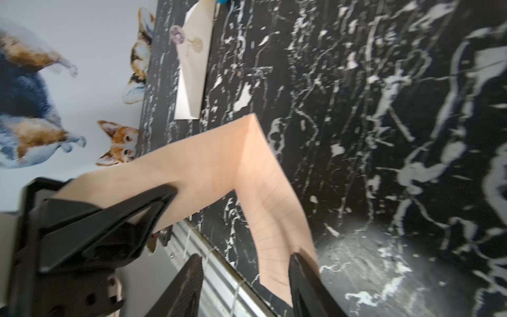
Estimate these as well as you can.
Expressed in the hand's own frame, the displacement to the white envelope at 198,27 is 8.7 cm left, 14.4 cm up and 31.1 cm forward.
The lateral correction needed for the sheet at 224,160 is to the left.
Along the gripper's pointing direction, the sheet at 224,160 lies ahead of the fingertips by 5.9 cm.
